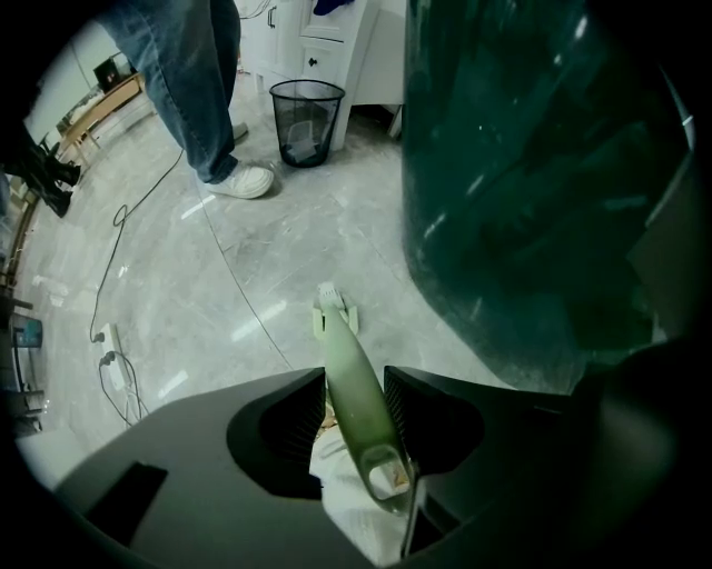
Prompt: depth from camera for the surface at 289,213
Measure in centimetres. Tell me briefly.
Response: The camera is separated from the surface at 289,213 by 49.7 cm.

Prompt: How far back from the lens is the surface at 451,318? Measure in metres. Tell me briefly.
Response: From where the picture was taken, the surface at 451,318 is about 0.472 m away.

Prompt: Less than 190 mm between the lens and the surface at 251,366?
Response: no

